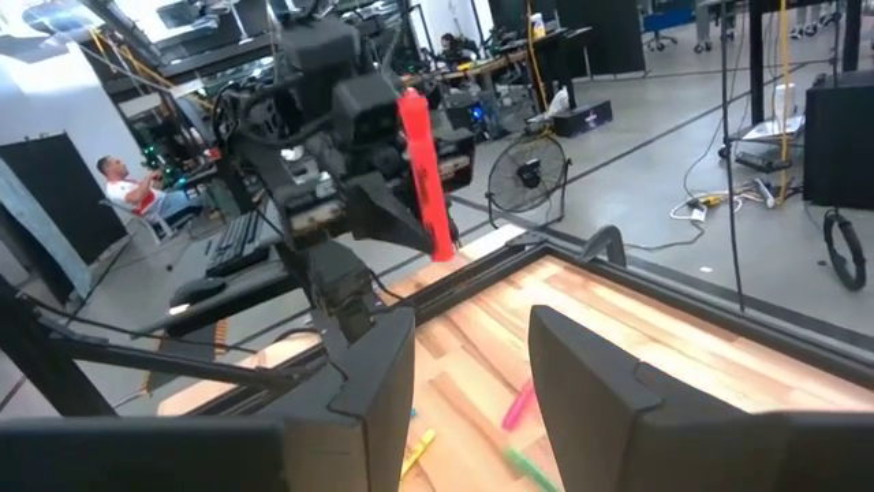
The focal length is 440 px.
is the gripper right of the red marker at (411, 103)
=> Yes
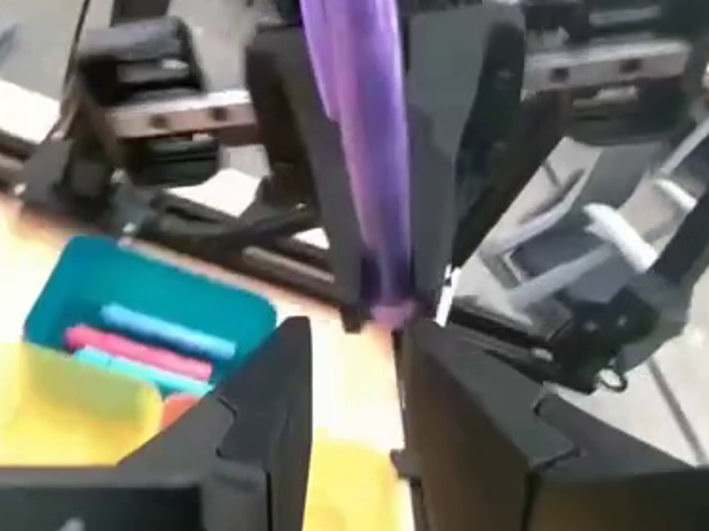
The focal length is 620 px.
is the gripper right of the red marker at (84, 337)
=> Yes
